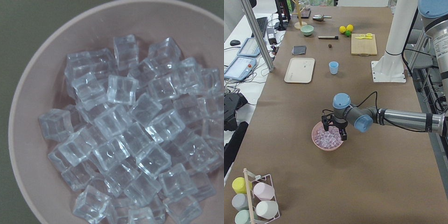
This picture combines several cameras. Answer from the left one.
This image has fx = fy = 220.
Prompt: Estimate how far pixel (212, 183) lies from the ice located at (134, 135) in the physical scene. [cm]
Response: 8.7 cm

Prompt: How long would a straight line from pixel (92, 128) to pixel (180, 66) be? [cm]
Response: 9.3 cm

Prompt: Find the depth of the ice located at (134, 135). [cm]
Response: 18.7 cm

Prompt: How far off is pixel (180, 66) from whoever took this picture? [cm]
Response: 18.8 cm

